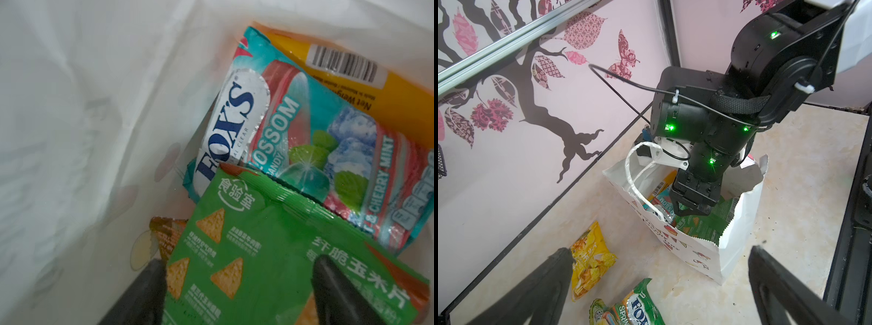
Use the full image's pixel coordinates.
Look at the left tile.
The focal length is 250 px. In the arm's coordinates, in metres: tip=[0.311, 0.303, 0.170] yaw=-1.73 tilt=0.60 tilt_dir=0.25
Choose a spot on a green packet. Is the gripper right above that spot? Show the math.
Green packet: at (259, 263)
Where the gripper would land: (259, 226)
Offset right in the picture: about 0.001 m
Offset up in the picture: about -0.016 m
Picture right, in the arm's axes = (cos(yaw), sin(yaw)) = (cos(-1.73), sin(-1.73)) = (-0.159, -0.987)
Picture up, in the arm's axes = (-sin(yaw), cos(yaw)) = (0.987, -0.159)
Move = offset right * picture right + offset up * picture up = 0.001 * (-0.159, -0.987) + (-0.016) * (0.987, -0.159) = (-0.016, 0.002) m
Target = tip + move = (0.311, 0.303) + (-0.016, 0.002) = (0.295, 0.305) m
Distance to move = sqrt((-0.016)^2 + 0.002^2) = 0.016 m
Lined up (within 0.02 m)? 0.016 < 0.02, so yes
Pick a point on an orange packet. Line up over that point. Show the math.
Orange packet: at (375, 86)
Where the gripper would land: (259, 226)
Offset right in the picture: about 0.067 m
Offset up in the picture: about 0.077 m
Picture right, in the arm's axes = (cos(yaw), sin(yaw)) = (cos(-1.73), sin(-1.73)) = (-0.159, -0.987)
Picture up, in the arm's axes = (-sin(yaw), cos(yaw)) = (0.987, -0.159)
Move = offset right * picture right + offset up * picture up = 0.067 * (-0.159, -0.987) + 0.077 * (0.987, -0.159) = (0.065, -0.078) m
Target = tip + move = (0.311, 0.303) + (0.065, -0.078) = (0.376, 0.225) m
Distance to move = sqrt(0.065^2 + (-0.078)^2) = 0.102 m
Lined up already (within 0.02 m)? 0.102 >= 0.02, so no
